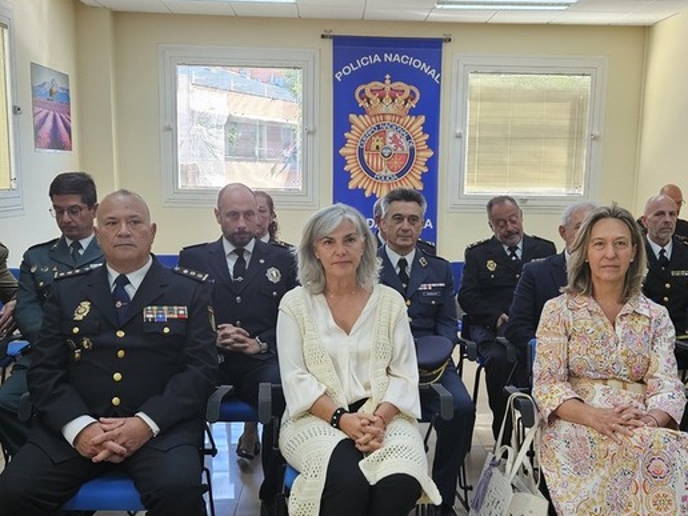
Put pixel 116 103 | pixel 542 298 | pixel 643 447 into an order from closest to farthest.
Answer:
pixel 643 447 → pixel 542 298 → pixel 116 103

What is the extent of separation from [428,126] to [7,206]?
176 inches

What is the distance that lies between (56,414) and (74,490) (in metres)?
0.27

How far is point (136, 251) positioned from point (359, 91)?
19.8 ft

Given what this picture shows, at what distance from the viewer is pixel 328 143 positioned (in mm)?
8620

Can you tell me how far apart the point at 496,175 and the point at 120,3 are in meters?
4.34

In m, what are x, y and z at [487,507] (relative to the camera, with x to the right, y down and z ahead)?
(0.51, 0.90, 2.70)

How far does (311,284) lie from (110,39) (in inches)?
250

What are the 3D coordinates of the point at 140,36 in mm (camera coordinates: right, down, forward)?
(-2146, -2331, 8410)

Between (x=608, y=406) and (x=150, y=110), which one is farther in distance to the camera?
(x=150, y=110)

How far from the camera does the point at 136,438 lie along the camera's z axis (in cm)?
257

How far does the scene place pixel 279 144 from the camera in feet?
28.4

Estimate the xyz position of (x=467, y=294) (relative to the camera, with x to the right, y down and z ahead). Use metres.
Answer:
(0.72, 0.21, 4.43)

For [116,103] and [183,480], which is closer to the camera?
[183,480]

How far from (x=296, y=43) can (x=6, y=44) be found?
3134mm

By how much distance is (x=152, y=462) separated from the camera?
255 centimetres

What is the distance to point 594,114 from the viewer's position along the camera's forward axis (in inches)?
339

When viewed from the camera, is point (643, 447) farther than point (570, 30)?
No

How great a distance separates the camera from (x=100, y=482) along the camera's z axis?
8.27ft

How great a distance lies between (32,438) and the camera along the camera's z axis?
261cm

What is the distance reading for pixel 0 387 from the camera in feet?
10.3

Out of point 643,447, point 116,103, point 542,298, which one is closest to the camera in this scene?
point 643,447

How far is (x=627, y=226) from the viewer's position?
2.67 meters
